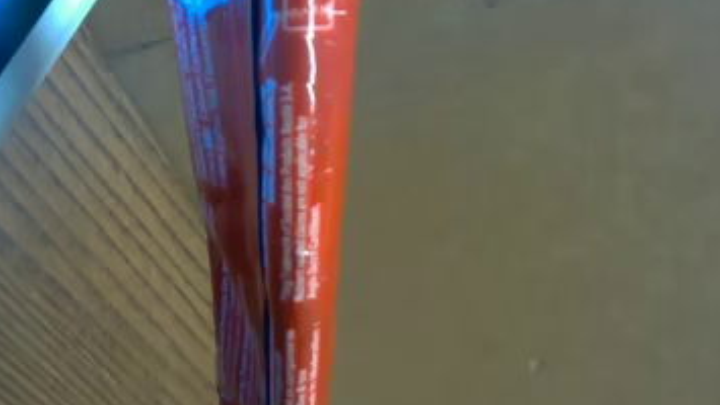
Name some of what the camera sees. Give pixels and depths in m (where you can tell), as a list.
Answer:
- thin red packet (280, 142)
- wooden table (21, 385): 0.151 m

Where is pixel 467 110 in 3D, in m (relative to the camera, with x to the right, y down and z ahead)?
(0.034, -0.029, 0.219)

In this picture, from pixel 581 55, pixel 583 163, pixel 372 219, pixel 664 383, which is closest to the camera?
pixel 581 55

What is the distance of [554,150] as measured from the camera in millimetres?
224

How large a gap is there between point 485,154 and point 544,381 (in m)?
0.128

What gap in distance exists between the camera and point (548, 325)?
27.8 cm

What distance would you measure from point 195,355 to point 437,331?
0.372ft

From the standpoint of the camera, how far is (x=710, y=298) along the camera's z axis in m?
0.256

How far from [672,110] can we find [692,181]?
0.029 metres

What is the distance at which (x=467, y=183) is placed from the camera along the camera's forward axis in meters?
0.237

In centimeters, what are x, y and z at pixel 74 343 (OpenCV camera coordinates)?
(-7.8, 3.8, 17.0)

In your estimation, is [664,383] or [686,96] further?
[664,383]

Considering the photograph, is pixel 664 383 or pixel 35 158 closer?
pixel 35 158

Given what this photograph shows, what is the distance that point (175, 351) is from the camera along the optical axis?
21.2cm

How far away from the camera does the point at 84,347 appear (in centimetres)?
17.3

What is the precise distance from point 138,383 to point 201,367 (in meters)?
0.036

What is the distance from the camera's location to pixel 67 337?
16.7 cm

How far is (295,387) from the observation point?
77mm
